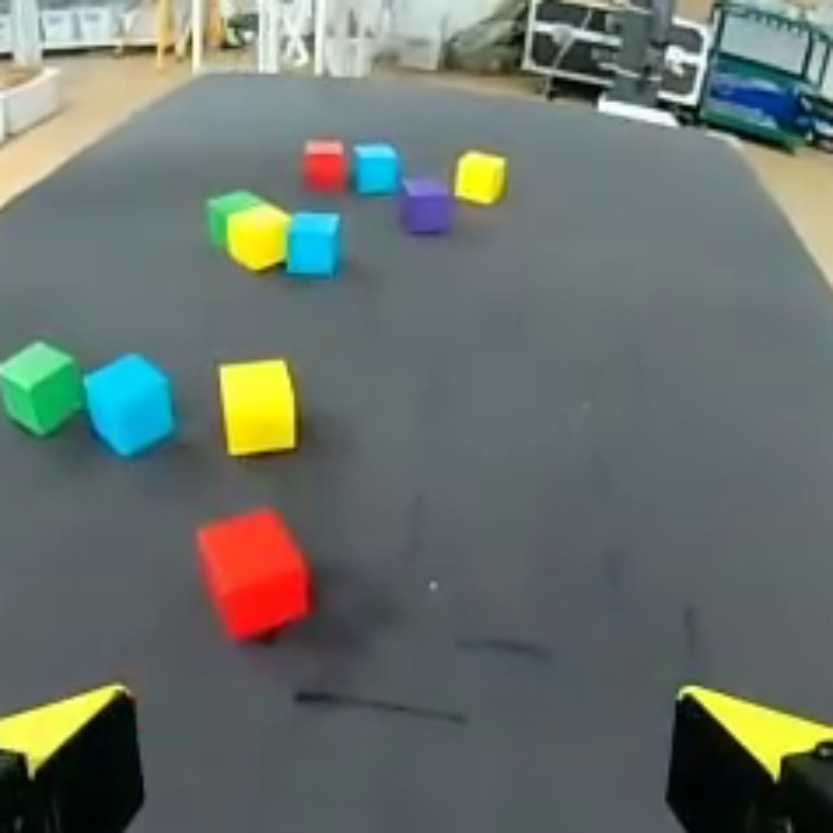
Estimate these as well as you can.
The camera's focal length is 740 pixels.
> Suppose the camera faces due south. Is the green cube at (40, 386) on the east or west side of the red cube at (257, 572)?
east
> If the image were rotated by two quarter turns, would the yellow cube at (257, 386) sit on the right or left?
right
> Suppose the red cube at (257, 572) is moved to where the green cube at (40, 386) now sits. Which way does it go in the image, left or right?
left
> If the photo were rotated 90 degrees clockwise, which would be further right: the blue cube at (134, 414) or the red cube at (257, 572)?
the blue cube
